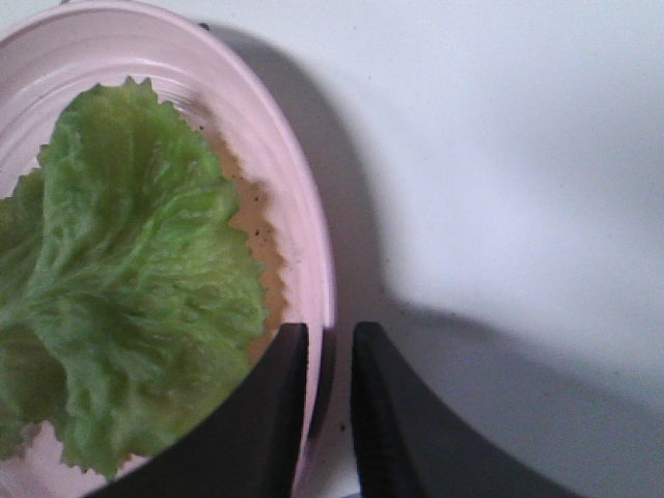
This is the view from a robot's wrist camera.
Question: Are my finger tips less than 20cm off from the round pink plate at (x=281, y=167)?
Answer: yes

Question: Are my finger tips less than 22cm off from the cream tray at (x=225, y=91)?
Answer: yes

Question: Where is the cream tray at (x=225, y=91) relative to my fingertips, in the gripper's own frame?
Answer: 3.4cm left; 5.4cm up; 7.2cm forward

